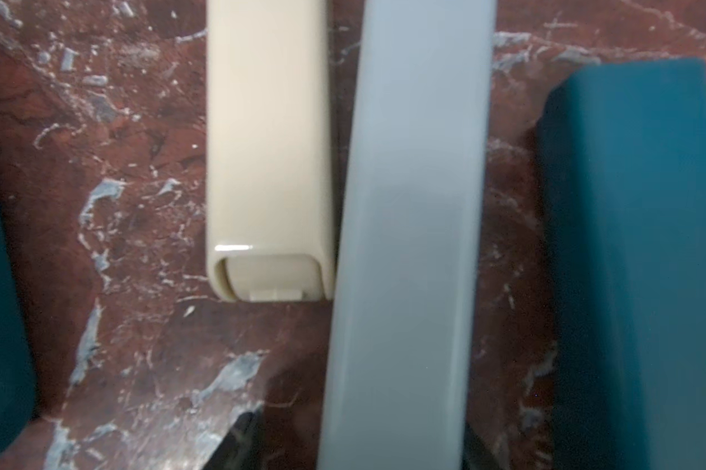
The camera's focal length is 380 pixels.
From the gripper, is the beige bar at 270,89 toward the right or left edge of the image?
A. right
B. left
B. left
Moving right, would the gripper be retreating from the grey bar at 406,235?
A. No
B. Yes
A. No
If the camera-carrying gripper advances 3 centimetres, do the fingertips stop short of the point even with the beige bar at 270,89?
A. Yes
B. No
B. No
